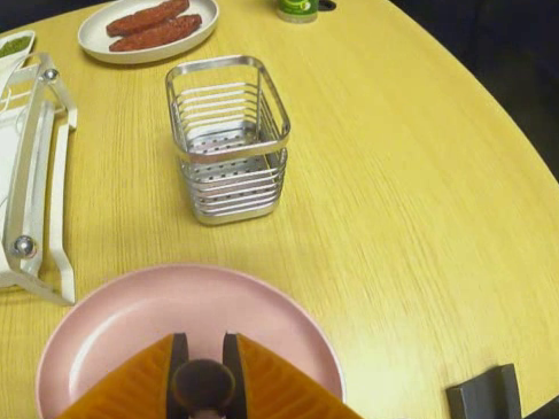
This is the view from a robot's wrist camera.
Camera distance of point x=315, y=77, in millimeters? 399 mm
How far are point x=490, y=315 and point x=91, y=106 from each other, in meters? 0.45 m
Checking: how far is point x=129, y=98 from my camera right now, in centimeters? 37 cm
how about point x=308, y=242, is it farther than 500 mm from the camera No
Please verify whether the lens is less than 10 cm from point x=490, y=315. No
